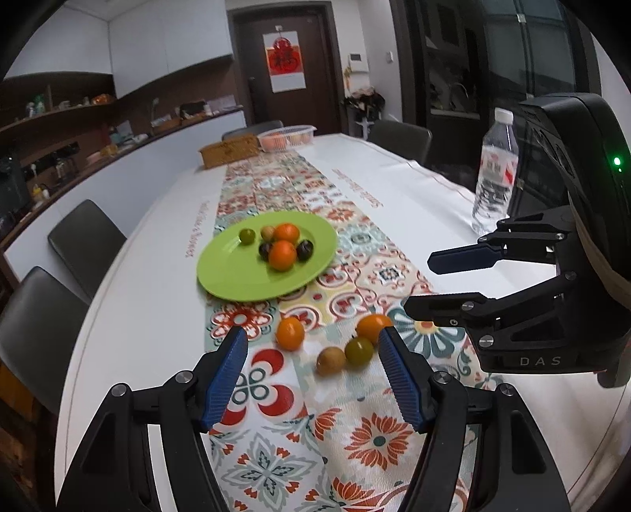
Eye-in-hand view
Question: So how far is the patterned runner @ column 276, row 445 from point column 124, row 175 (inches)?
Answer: 67.9

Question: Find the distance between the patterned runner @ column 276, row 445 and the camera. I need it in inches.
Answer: 6.6

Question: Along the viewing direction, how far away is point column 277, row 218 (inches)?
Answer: 17.0

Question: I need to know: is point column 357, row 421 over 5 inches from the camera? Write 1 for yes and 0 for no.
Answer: 1

